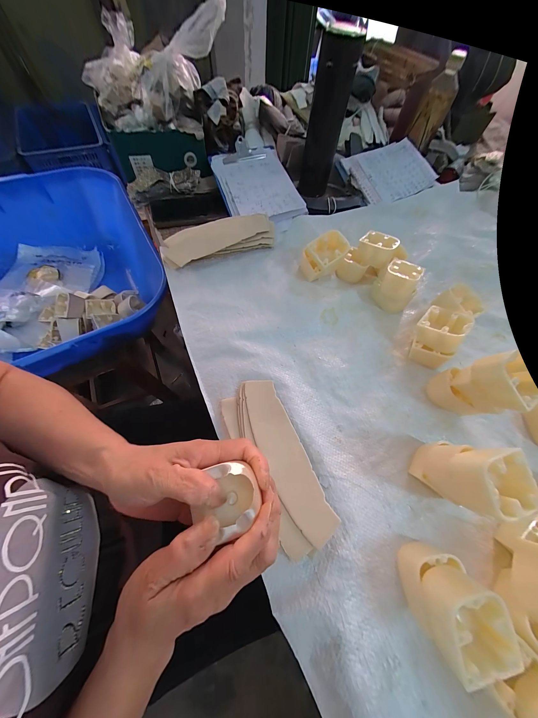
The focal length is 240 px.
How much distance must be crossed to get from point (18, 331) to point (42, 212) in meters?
0.36

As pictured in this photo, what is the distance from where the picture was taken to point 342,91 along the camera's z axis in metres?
0.41

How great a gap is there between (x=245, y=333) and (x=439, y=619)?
337 millimetres

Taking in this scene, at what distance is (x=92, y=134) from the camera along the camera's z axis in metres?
1.38

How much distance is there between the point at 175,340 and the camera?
1120 mm

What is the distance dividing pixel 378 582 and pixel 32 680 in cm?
27.0

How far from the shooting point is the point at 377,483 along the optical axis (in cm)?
27.4

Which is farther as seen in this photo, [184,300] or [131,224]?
[131,224]

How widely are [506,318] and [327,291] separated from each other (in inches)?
12.63

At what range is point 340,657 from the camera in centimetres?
20.6

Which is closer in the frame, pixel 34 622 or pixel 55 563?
pixel 34 622

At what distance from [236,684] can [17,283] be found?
1278mm

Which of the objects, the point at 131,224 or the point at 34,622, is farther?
the point at 131,224

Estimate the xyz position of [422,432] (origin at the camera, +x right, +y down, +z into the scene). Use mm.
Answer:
(199, 95, 305)

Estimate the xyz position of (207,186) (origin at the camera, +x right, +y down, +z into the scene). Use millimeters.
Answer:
(-132, -372, 507)

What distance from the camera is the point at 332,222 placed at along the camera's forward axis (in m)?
0.47

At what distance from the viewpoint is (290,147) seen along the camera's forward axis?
51.5 cm

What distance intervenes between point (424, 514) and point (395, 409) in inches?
4.67

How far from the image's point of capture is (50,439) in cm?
20.7

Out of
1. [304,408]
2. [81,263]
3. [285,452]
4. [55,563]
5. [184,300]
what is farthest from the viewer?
[81,263]

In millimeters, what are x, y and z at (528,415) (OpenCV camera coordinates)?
(351, 76, 318)

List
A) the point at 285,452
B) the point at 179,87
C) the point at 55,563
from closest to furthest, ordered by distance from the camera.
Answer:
the point at 55,563
the point at 285,452
the point at 179,87

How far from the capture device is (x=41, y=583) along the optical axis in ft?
0.55
